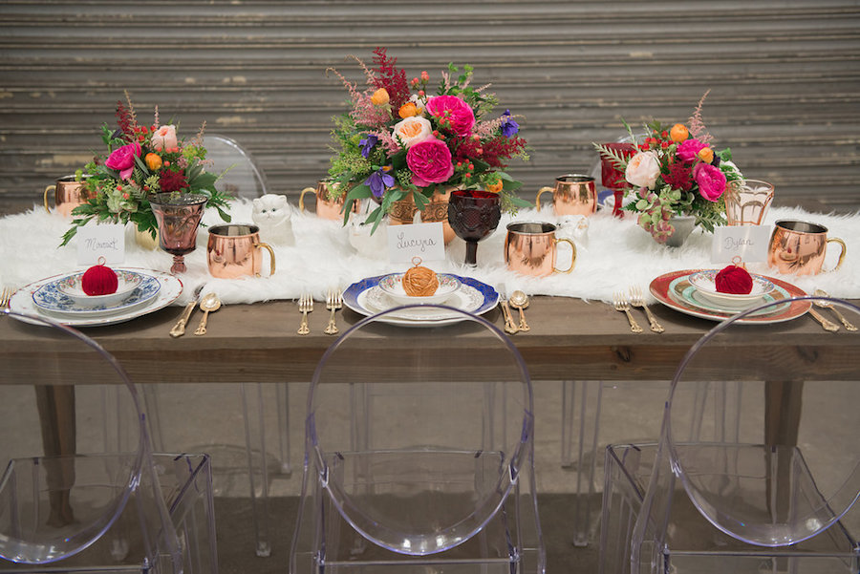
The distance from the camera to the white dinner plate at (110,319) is 1.96 m.
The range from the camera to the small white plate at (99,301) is 2.01 m.
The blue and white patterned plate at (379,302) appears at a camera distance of 2.04 m.
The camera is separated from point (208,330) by 1.97 m.
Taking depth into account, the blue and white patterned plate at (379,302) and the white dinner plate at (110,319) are 0.43 m apart.
